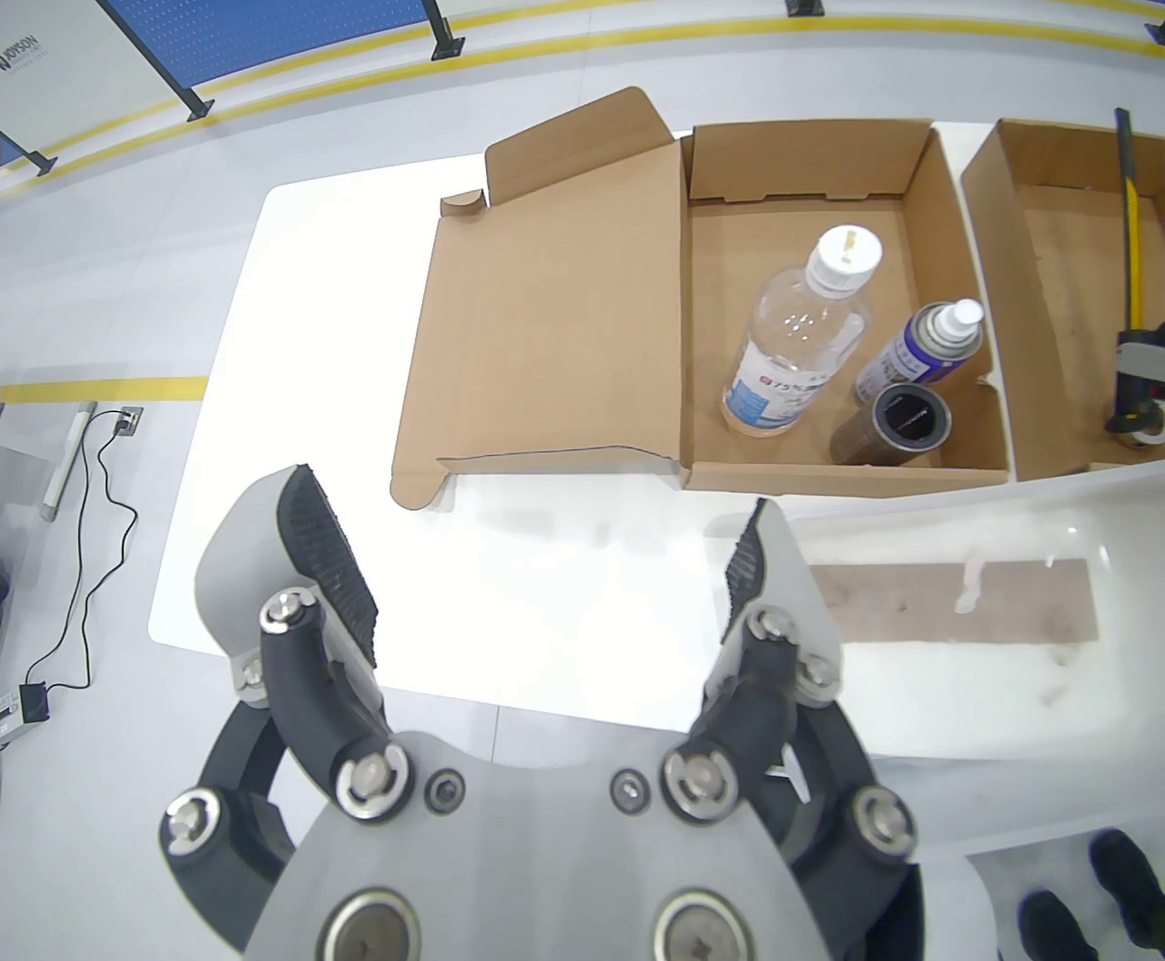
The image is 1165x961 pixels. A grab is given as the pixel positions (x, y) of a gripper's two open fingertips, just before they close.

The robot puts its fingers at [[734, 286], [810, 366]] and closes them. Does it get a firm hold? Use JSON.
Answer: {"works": false, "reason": "misses"}

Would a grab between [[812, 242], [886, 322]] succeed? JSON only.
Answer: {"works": true}

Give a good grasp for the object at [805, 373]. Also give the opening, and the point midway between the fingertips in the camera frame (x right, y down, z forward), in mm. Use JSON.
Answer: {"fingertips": [[752, 280], [893, 324]], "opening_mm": 76, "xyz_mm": [146, -100, 230]}

